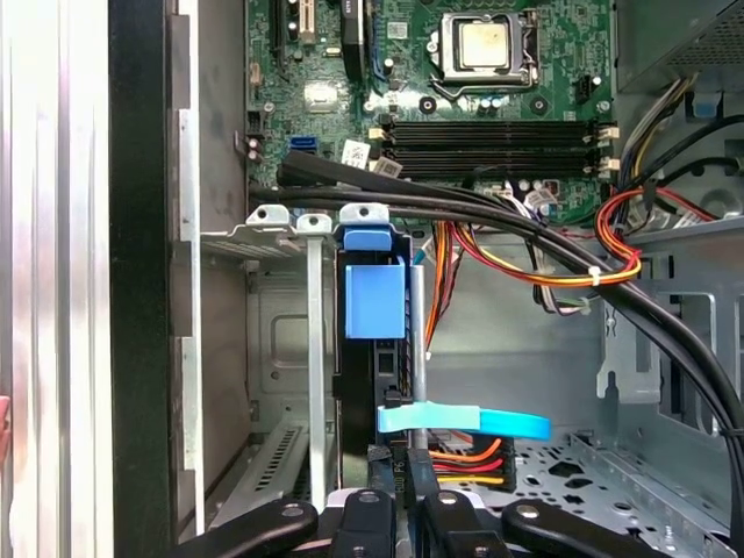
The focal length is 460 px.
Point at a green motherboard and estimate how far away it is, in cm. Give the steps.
Location: (300, 92)
Edge pixels: (247, 92), (610, 92)
Apparent size = 610 - 247 = 363 px
Actual size ~ 24.7 cm
Depth = focal length * actual size / apparent size = 460 * 24.7 / 363 = 31.3 cm
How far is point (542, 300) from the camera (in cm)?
26.9
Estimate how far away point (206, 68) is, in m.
0.234
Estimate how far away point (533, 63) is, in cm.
30.6
